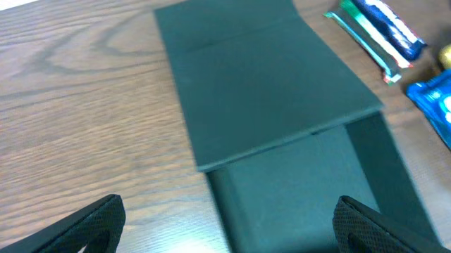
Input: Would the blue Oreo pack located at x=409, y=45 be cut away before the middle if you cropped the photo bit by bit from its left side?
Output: no
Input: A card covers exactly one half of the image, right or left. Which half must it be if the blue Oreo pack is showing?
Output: left
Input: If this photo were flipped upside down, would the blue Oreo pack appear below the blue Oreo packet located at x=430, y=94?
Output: yes
